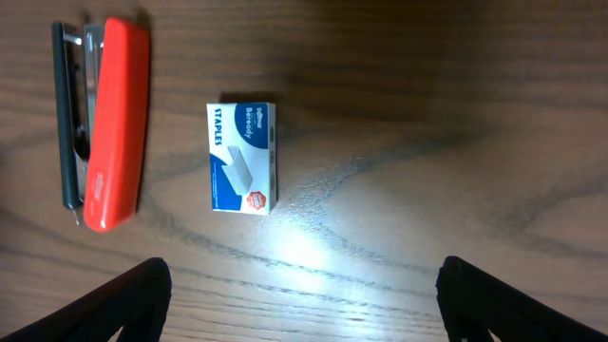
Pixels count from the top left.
Q1. Check: the surface at (522, 146) nearer than 30 centimetres to camera? Answer in JSON.
A1. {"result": true}

Q2. What depth does the camera see the surface at (514, 104) at (cm)? Answer in JSON.
A2. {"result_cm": 14}

Q3. What distance separates the surface at (208, 256) from the camera (cm)? Answer in JSON.
A3. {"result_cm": 17}

